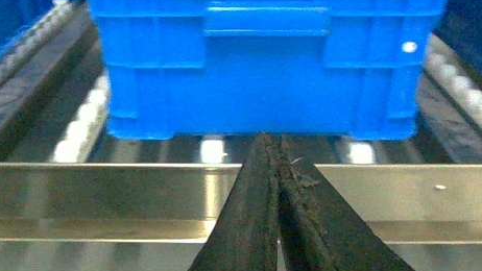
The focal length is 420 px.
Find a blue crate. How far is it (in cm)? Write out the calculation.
Position in the image: (273, 25)
Edge pixels: (99, 28), (431, 28)
Span in the image = 431 − 99 = 332 px
Real span ≈ 29.6 cm
Depth = focal length × real span ÷ span in the image = 420 × 29.6 ÷ 332 = 37.4 cm
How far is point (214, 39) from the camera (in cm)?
37.5
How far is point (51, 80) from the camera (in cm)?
56.7
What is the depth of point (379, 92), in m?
0.41
